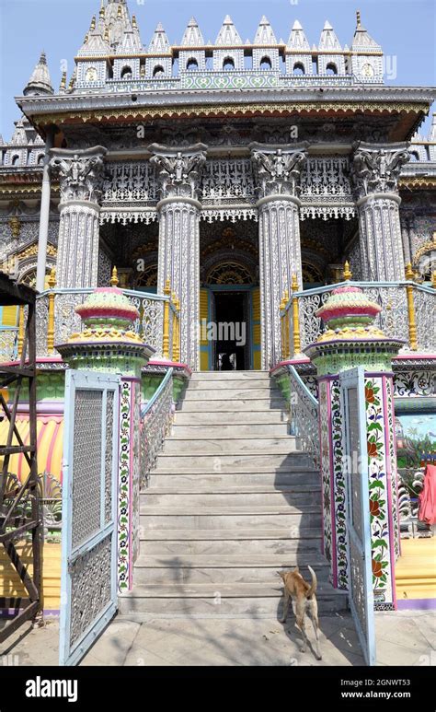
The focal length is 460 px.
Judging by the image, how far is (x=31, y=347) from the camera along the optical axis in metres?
4.61

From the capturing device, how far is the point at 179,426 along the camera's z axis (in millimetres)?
6754

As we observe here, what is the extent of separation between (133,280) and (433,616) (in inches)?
450

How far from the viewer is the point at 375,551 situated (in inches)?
166

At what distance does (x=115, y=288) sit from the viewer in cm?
501

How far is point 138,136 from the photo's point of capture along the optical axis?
10719mm

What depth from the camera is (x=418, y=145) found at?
1393 centimetres

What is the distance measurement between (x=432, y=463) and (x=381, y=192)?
22.4 feet

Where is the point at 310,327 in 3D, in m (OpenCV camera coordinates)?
(1.54, -0.47, 7.61)

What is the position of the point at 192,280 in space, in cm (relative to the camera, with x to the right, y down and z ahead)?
(-57, -171, 1035)

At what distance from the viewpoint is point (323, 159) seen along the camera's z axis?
435 inches

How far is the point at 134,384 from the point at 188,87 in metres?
9.30

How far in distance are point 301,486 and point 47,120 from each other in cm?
1005

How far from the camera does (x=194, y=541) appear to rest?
4809 mm

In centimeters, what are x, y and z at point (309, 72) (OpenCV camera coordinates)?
(226, -701, 1131)

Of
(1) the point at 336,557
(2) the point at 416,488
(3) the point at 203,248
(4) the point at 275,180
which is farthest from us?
(3) the point at 203,248

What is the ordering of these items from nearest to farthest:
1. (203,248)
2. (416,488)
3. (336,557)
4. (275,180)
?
(336,557) → (416,488) → (275,180) → (203,248)

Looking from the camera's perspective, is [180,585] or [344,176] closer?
[180,585]

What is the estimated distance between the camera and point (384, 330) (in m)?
7.50

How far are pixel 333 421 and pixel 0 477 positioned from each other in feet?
12.8

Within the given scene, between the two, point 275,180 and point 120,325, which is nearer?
point 120,325

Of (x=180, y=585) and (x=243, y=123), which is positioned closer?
(x=180, y=585)

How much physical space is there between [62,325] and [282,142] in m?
6.83
